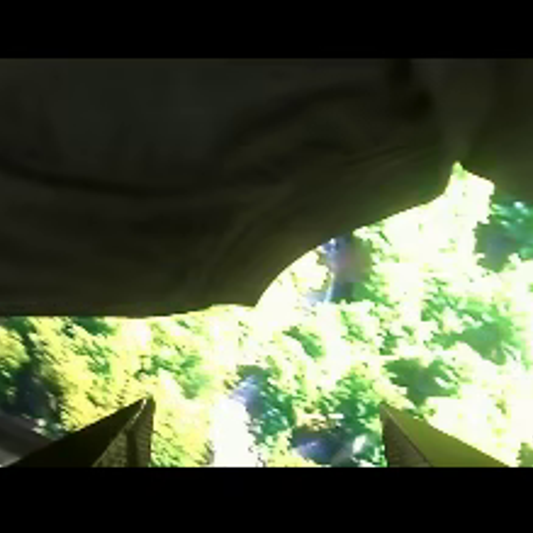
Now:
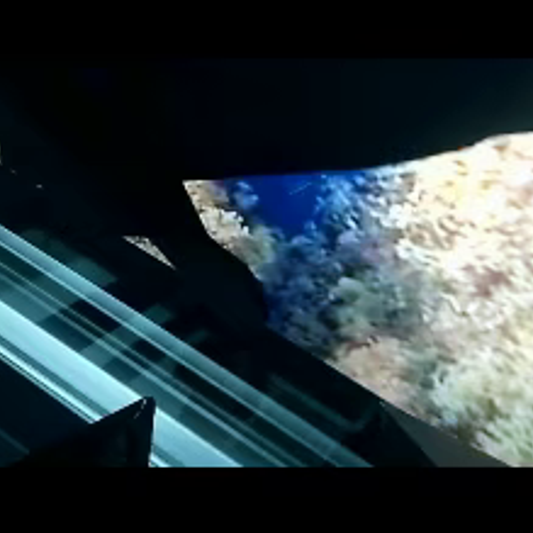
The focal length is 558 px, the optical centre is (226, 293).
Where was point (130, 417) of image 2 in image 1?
on the gripper
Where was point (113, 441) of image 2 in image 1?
on the gripper
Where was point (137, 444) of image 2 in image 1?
on the gripper
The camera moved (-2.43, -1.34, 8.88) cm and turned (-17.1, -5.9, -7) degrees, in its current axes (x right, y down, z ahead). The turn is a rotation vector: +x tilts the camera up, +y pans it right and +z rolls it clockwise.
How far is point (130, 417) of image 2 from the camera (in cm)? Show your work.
In image 1: it moves with the camera, so can't triangulate
Depth ≈ 14.6 cm
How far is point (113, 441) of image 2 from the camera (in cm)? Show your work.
In image 1: it moves with the camera, so can't triangulate
Depth ≈ 13.2 cm
